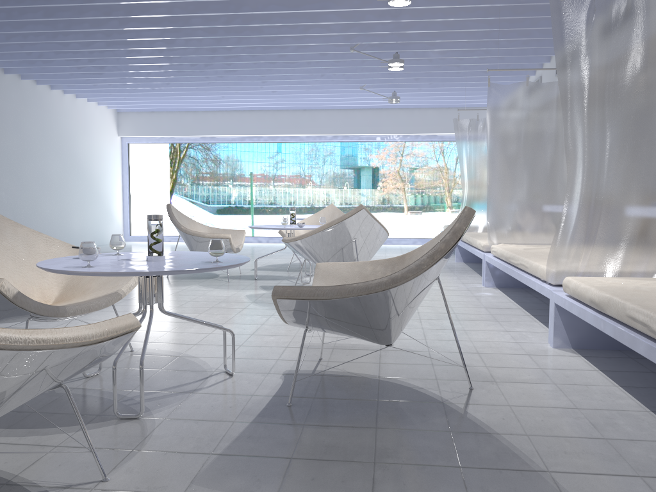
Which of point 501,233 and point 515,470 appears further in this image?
point 501,233

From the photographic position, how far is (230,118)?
10471 mm

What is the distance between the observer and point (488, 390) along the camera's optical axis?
2344mm

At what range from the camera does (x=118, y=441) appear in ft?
6.02

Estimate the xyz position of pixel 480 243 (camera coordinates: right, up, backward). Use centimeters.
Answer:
(148, 2, -554)

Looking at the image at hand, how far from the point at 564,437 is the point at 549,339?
1.33 metres

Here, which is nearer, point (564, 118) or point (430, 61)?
point (564, 118)

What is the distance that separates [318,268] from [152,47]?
452 centimetres

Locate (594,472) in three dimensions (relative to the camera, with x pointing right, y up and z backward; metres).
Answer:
(0.77, -0.65, -1.63)

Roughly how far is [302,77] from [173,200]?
5779 mm

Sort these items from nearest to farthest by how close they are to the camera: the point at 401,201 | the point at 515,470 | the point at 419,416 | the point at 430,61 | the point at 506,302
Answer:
1. the point at 515,470
2. the point at 419,416
3. the point at 506,302
4. the point at 430,61
5. the point at 401,201

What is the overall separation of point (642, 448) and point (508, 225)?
3579 mm

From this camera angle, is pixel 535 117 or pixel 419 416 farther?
pixel 535 117

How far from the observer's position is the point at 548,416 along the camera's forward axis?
2.06 m

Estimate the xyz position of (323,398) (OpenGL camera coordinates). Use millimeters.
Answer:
(-16, -601, -2236)

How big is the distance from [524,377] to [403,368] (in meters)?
0.53

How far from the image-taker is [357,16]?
5.30 metres

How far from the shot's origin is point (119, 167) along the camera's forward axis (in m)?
10.8

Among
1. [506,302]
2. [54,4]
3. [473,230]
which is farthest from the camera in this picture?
[473,230]

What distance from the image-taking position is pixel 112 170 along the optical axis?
1053 centimetres

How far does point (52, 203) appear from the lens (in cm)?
865

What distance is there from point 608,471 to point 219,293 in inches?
142

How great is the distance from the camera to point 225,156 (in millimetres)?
12345
